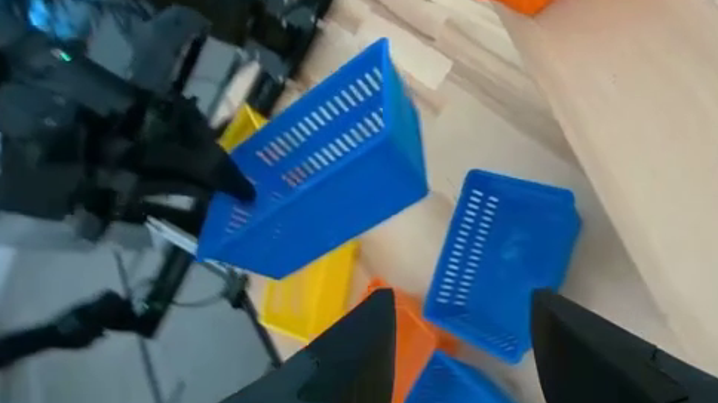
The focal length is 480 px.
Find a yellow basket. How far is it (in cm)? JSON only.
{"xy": [287, 302], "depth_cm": 65.3}
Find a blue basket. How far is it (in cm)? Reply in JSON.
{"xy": [330, 169], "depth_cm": 24.8}
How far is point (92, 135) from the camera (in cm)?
28.2
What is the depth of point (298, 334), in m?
0.600
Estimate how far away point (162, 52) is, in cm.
26.2
